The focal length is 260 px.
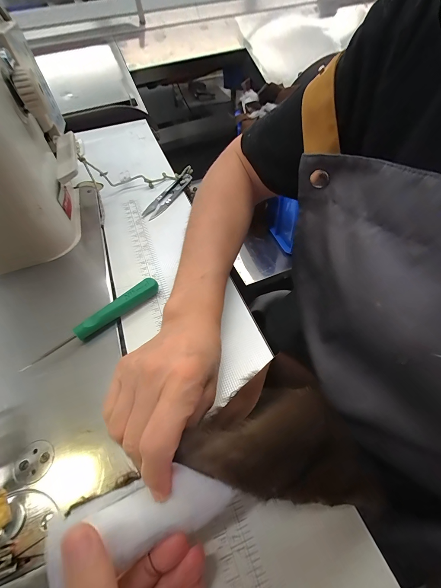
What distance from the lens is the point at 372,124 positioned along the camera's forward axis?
194mm

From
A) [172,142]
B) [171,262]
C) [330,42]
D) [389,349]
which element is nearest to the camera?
[389,349]

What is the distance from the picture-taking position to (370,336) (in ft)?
0.640

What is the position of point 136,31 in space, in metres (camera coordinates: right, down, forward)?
(-0.243, -0.758, 0.765)

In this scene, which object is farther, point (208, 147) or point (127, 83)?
point (208, 147)

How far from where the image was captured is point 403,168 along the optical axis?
0.538ft

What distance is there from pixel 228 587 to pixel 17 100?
0.432 meters

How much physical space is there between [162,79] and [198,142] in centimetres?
87.2

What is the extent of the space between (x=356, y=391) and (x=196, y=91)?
286.3 centimetres

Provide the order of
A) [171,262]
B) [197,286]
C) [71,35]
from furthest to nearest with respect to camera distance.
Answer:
[71,35] > [171,262] > [197,286]

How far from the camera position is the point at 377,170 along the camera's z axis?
18.1 cm

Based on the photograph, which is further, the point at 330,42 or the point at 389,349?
the point at 330,42

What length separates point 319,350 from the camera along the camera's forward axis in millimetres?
273

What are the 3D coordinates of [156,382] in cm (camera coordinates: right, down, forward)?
(-3.7, 5.1, 15.2)

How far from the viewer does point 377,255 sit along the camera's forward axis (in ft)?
0.613

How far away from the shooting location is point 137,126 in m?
0.531

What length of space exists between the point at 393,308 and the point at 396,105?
5.42 inches

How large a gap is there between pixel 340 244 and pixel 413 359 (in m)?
0.100

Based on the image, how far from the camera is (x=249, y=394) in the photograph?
0.180 m

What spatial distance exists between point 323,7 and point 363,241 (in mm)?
1276

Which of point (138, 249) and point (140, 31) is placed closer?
point (138, 249)

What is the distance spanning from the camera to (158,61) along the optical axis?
0.717 meters

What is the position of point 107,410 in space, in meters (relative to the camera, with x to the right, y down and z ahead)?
(-0.072, 0.074, 0.168)
